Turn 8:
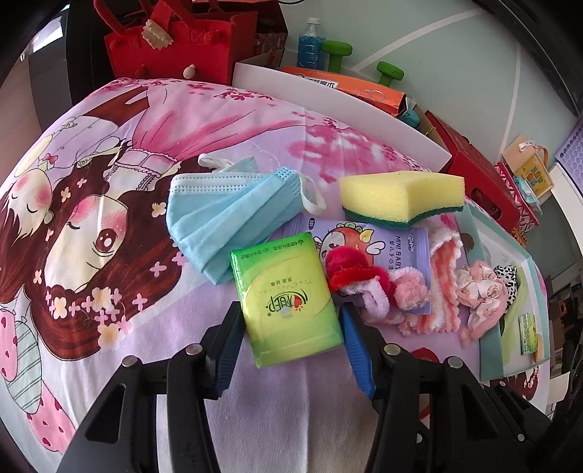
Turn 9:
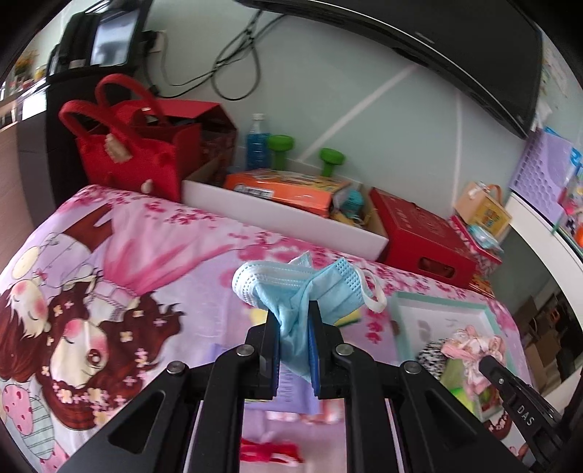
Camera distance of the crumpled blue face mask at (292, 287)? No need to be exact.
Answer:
12 cm.
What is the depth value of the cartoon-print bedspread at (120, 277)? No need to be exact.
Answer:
22 cm.
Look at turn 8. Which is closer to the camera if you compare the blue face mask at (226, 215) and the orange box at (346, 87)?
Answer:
The blue face mask.
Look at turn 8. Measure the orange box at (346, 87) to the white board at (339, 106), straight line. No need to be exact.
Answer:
5 cm.
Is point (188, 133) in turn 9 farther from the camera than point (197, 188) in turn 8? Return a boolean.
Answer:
True
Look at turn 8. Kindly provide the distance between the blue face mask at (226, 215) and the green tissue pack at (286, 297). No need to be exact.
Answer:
6 cm.
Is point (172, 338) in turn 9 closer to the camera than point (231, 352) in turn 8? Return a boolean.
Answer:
False
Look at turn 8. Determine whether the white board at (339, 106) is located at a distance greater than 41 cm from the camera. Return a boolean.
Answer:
False
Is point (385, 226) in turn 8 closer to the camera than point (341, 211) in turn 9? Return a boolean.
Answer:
True
